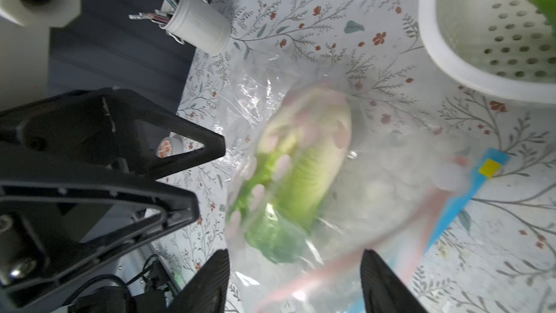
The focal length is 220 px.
How far across, left or right, is the white basket seen at (486,33) from the jaws, in inches?
Answer:
Measured left/right from the fingertips, the white basket seen at (486,33) sits 7.1 inches to the right.
Vertically, in the gripper's view, how far is the white basket seen at (486,33) from the jaws' center line, in inches?
Answer:
In gripper coordinates, the vertical delta from the gripper's pointing axis to the white basket seen at (486,33) is 3.2 inches up.
Along the gripper's axis, how far is the cabbage seen at (303,144) ahead of the jaws, in inches?
Answer:
The forward distance from the fingertips along the approach axis to the cabbage seen at (303,144) is 4.5 inches.
how far do I still have to push forward to be even with the white basket seen at (486,33)
Report lengths in inches.
Answer:
Projected onto the approach axis, the distance from the fingertips to the white basket seen at (486,33) comes to 6.5 inches.
